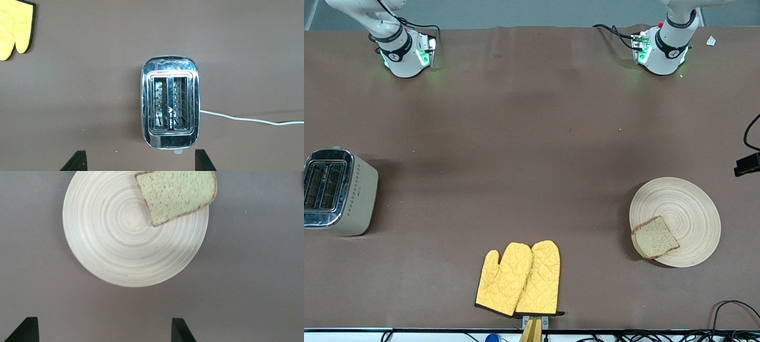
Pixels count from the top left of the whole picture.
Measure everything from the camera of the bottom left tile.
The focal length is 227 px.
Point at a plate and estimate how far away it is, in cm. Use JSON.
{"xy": [117, 237], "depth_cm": 50.2}
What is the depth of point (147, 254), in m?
0.506
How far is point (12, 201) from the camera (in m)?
0.483
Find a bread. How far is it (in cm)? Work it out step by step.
Position in the image: (178, 189)
Edges: (145, 200), (214, 173)
Apparent size = sqrt((214 - 145)^2 + (200 - 173)^2) = 74 px
Actual size ≈ 14.0 cm
Distance = focal length * actual size / apparent size = 227 * 14.0 / 74 = 42.9 cm
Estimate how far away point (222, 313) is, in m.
0.566
